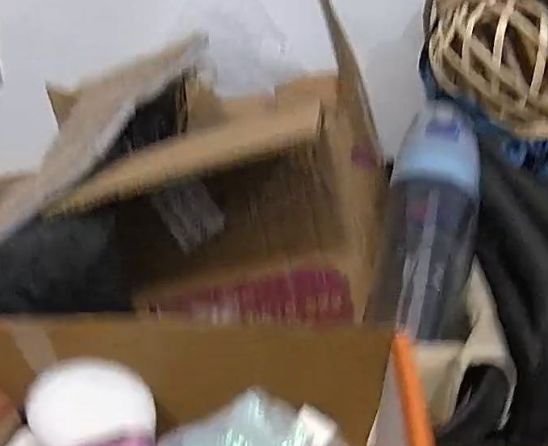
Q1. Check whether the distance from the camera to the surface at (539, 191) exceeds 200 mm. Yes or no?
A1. yes

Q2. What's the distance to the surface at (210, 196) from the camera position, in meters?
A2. Depth: 0.449 m.

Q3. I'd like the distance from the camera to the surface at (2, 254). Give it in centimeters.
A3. Looks like 33.7 cm.

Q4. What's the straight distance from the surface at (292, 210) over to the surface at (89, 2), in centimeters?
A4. I get 50.2 cm.

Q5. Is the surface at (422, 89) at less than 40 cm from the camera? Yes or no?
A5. no

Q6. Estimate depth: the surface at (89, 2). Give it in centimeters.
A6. Depth: 75.3 cm.

